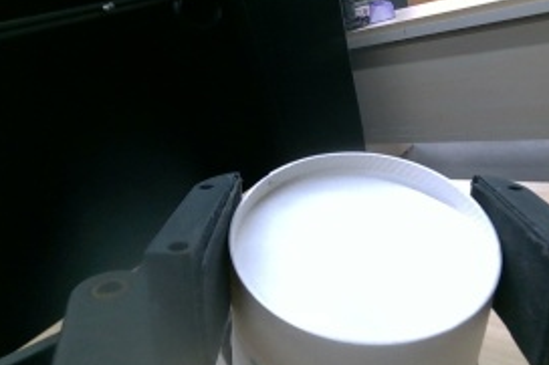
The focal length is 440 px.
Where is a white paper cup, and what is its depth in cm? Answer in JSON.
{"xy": [366, 253], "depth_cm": 8.4}
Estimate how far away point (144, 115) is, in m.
1.307
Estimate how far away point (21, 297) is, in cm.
110.8
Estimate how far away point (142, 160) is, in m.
1.302
